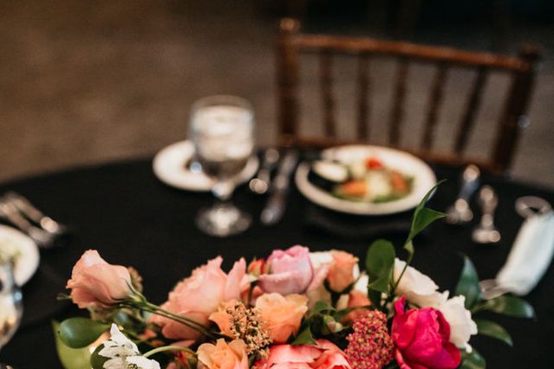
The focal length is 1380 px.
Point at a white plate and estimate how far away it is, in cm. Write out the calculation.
Pixel: (388, 161)
Edge pixels: (295, 184), (435, 177)
Apparent size = √((435 - 295)² + (184 - 177)²) = 140 px
Physical size ≈ 17.8 cm
Distance = focal length · physical size / apparent size = 1380 · 17.8 / 140 = 175.5 cm
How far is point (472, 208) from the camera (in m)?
1.707
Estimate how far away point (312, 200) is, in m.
1.690
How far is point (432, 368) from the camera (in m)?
1.096
